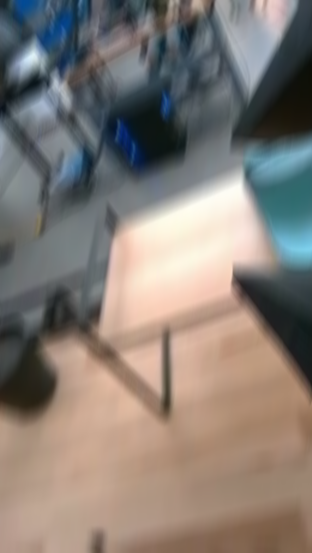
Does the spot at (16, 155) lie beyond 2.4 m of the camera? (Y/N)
Y.
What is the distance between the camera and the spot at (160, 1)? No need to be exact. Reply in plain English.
The spot at (160, 1) sits about 2.8 m away.
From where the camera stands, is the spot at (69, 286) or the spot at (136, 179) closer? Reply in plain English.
The spot at (69, 286), it seems.
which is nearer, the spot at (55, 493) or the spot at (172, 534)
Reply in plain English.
the spot at (172, 534)
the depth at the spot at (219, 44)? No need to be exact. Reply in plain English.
That's 2.5 m.
